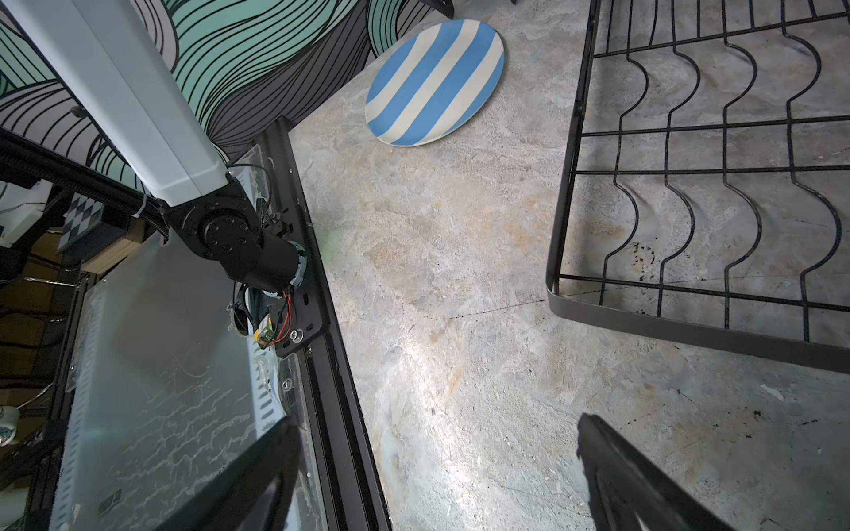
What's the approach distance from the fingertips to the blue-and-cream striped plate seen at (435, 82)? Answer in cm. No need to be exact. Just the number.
41

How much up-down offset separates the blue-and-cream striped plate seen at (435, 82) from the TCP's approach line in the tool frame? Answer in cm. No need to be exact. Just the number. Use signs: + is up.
11

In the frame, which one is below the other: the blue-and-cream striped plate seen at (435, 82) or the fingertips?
the fingertips

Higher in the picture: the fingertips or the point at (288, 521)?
the fingertips

